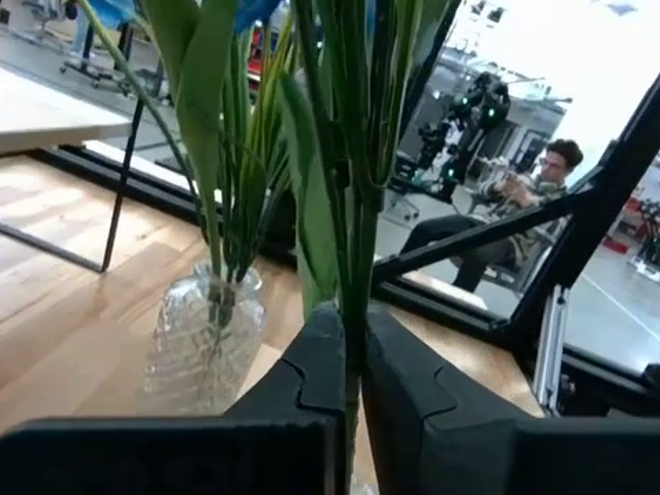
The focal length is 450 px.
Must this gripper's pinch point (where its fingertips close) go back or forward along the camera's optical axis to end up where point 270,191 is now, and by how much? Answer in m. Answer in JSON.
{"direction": "forward", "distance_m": 0.105}

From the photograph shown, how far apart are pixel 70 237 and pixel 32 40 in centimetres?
557.4

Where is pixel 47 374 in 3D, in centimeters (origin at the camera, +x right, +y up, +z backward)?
(-19.0, -8.6, -29.0)

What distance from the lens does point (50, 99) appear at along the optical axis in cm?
33.4

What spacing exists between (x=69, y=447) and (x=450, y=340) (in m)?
0.586

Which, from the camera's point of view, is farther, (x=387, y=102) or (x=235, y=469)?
(x=387, y=102)

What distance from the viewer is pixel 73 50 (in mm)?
4695

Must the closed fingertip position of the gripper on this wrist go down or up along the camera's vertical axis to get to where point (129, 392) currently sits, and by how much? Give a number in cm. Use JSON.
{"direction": "down", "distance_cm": 8.2}

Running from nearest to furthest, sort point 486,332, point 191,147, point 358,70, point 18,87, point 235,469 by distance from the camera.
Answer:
point 235,469 → point 358,70 → point 191,147 → point 18,87 → point 486,332

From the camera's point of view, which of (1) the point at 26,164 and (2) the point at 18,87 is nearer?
(2) the point at 18,87

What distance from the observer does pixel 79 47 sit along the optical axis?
4688 millimetres

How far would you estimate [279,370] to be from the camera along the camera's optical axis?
0.071 m

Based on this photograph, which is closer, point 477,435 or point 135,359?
point 477,435

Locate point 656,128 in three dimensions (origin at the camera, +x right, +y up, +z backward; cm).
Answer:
(36.6, 13.3, -50.8)

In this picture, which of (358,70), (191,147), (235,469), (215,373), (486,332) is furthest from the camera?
(486,332)

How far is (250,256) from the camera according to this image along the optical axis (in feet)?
0.722

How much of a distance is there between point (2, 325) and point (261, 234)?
234 mm

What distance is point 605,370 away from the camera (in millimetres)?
625

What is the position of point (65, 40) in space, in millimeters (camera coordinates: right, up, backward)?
(-2849, 2230, -4671)

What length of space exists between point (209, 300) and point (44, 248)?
0.293 m

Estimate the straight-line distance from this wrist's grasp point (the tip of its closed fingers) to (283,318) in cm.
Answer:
37.6

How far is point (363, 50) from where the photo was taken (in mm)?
84

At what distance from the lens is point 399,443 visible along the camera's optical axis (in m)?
0.068

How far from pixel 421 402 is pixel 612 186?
579 mm

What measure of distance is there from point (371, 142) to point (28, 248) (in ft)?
1.425

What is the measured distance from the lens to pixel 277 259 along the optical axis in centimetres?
59.7

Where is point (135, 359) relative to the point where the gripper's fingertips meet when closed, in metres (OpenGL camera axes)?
(-0.156, -0.066, -0.226)
